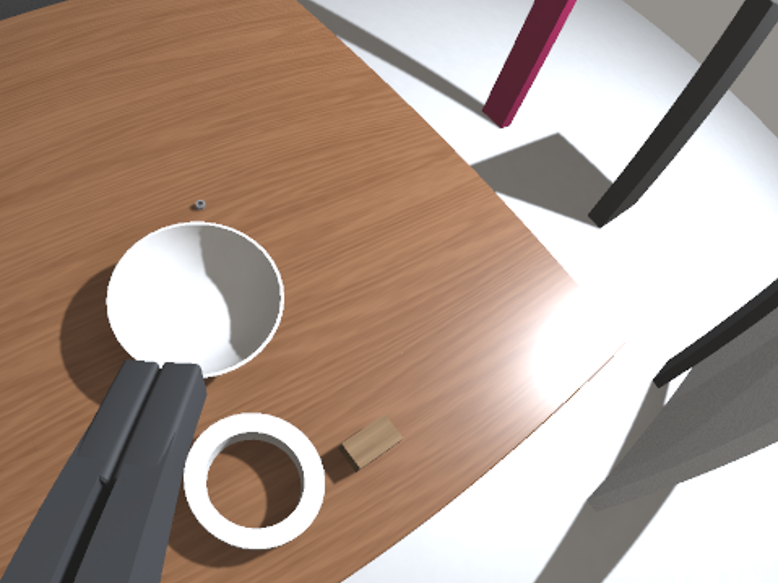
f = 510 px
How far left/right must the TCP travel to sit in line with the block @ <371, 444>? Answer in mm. right 50
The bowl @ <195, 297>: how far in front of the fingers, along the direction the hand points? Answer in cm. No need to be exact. 31
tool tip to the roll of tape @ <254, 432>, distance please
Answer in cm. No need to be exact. 30
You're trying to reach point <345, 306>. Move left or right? right
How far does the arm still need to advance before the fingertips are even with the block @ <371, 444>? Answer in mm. 203
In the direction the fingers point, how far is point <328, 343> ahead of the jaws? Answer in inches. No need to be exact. 12
